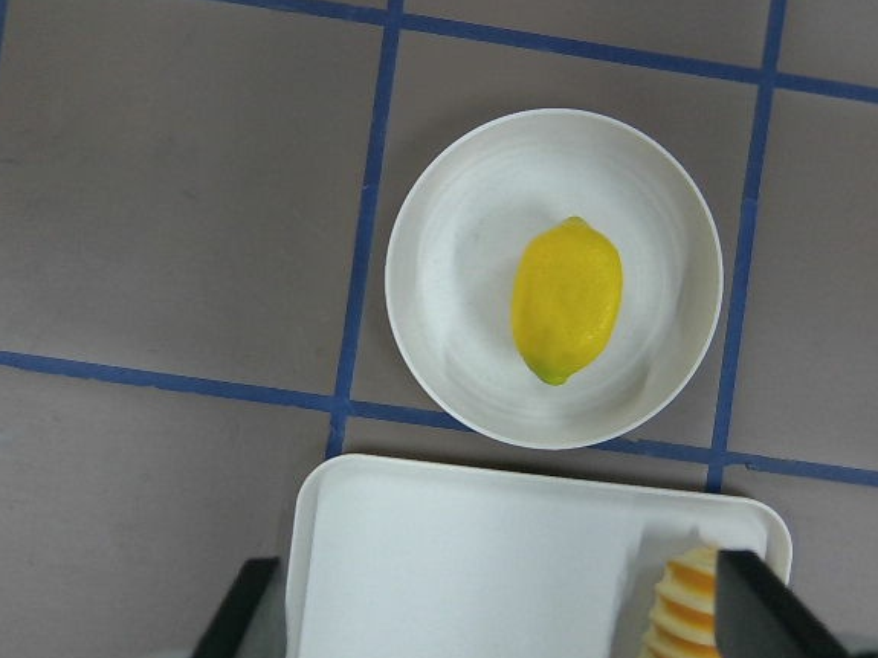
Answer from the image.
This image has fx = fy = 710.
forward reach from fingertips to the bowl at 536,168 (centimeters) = 28.9
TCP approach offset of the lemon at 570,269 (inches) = 9.1
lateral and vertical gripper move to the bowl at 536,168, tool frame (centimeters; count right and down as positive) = +4.4, -11.6
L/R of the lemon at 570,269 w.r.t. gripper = right
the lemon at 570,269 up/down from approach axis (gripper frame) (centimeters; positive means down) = -5.7
